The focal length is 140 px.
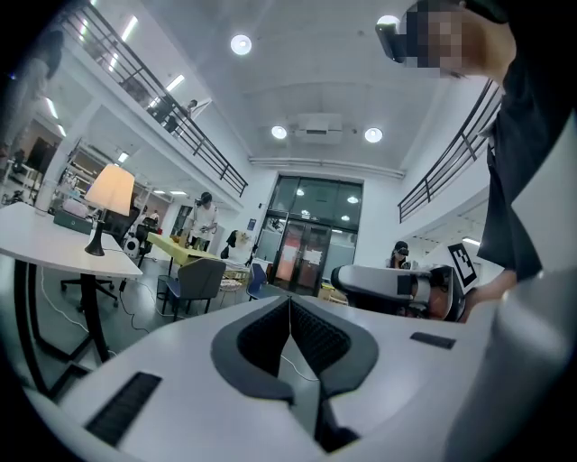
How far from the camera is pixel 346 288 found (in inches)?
4.78

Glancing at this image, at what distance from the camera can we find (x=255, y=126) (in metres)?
4.660

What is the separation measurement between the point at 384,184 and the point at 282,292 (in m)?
5.151

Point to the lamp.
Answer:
(111, 194)

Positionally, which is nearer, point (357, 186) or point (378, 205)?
point (378, 205)

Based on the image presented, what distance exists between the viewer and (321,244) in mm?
4594

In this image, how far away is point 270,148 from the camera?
18.379ft

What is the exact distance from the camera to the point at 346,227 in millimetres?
4502

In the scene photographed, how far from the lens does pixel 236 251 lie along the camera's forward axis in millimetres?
4746

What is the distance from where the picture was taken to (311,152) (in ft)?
16.277

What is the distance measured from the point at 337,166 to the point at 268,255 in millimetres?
4153

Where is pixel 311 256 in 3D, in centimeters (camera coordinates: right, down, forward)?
(77.3, 89.4, 456.9)

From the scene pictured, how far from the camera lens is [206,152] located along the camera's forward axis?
3417mm

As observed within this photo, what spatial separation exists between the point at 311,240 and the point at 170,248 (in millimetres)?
4029

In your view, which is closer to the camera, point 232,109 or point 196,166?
point 196,166

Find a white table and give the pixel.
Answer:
[63,255]

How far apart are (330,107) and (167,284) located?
17.776 ft

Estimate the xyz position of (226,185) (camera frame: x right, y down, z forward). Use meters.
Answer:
(-2.102, -1.531, 4.287)

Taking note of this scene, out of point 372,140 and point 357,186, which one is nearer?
point 372,140
